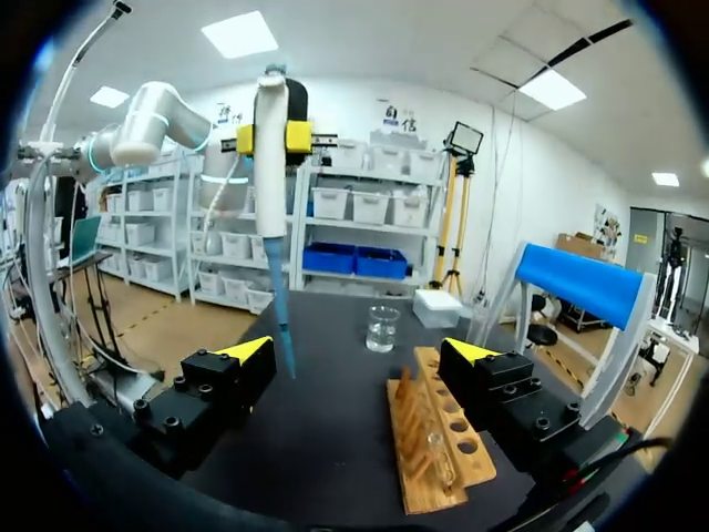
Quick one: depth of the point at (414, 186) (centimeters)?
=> Around 211.4 cm
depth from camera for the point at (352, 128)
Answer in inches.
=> Around 86.2 in
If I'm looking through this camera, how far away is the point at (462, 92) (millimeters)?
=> Around 2015 mm
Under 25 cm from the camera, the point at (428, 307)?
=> No
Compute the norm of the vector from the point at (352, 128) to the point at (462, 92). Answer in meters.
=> Around 1.395 m
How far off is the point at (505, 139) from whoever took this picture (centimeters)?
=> Around 220.1 cm
